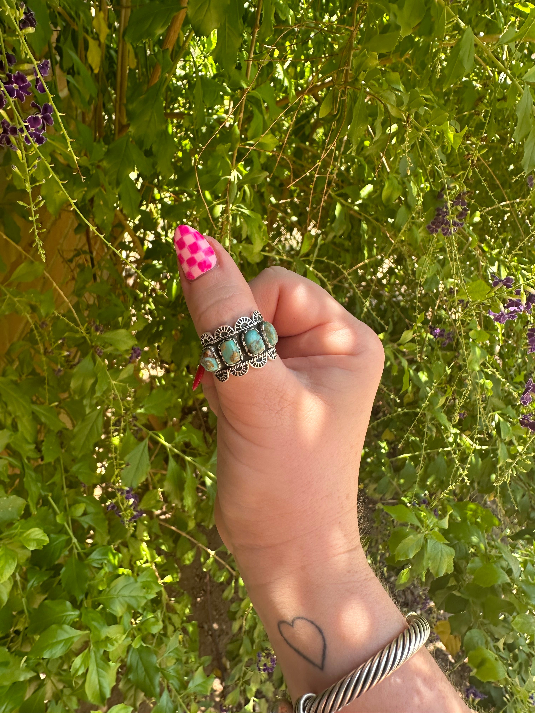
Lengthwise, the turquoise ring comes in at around 2.3 cm.
